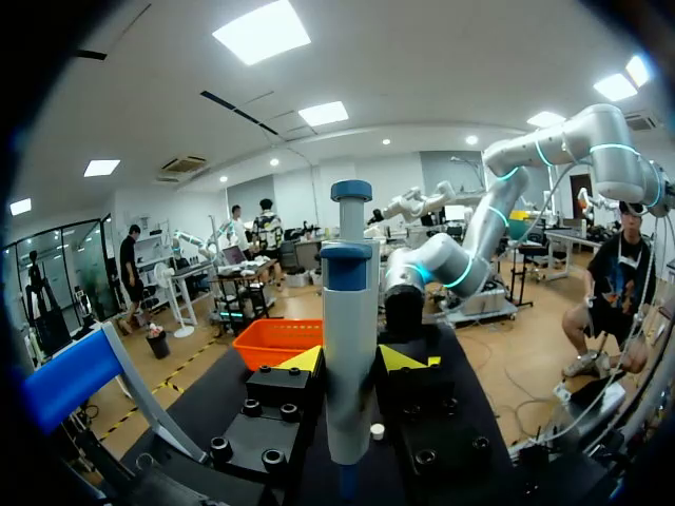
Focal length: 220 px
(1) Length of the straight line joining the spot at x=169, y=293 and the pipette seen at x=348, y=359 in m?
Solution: 3.80
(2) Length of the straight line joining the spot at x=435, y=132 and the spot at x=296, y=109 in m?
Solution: 2.55
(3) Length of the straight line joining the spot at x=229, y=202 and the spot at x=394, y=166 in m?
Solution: 4.67
